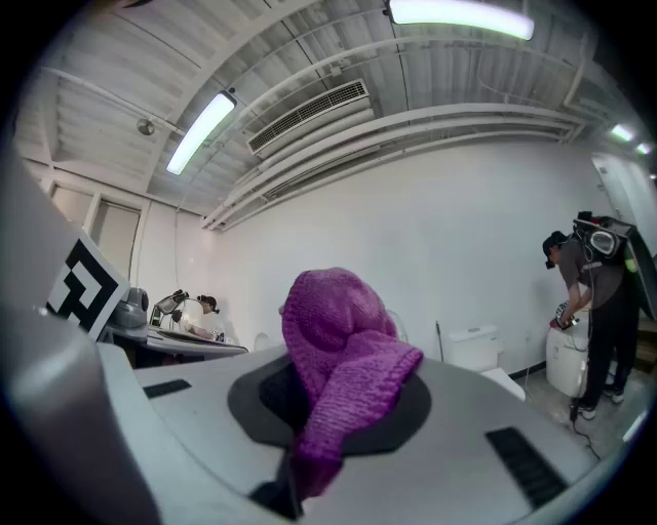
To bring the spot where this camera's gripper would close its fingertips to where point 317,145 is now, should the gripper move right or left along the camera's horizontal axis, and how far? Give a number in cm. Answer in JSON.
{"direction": "left", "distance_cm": 14.1}

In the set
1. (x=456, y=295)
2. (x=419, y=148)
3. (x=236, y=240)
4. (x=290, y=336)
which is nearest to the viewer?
(x=290, y=336)

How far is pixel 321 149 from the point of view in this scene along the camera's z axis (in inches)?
58.86

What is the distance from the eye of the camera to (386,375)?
0.207 feet

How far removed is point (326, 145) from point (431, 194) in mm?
1245

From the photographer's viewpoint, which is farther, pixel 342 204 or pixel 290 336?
pixel 342 204

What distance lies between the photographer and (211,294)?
2698 mm

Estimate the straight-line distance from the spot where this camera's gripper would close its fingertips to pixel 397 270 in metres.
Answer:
1.520

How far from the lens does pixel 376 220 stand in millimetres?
1638

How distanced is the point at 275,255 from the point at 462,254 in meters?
2.264

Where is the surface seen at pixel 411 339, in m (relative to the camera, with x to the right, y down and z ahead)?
(0.770, 0.746, 1.314)

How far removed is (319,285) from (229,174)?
2.865m

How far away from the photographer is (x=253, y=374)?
0.185 feet

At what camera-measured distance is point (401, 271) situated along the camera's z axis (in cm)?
145.4

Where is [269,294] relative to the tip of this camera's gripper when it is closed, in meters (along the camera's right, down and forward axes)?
(-0.883, 0.409, 2.015)

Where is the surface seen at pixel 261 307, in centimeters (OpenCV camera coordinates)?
(-104.6, 66.4, 215.7)

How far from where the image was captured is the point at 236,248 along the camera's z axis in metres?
2.631

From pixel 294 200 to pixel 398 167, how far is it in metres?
1.500

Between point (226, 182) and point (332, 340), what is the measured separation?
3.016 m

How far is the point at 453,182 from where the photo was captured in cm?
131.0

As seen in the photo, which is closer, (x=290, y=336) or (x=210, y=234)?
(x=290, y=336)

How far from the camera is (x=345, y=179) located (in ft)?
6.181

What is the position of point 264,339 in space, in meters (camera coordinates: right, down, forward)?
(-0.699, 0.807, 1.451)

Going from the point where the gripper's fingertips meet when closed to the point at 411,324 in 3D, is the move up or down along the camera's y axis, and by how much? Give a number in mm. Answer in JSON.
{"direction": "down", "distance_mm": 541}

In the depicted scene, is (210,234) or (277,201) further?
(210,234)

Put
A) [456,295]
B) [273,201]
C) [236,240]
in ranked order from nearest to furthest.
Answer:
[456,295]
[273,201]
[236,240]

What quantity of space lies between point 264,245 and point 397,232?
1.907 metres
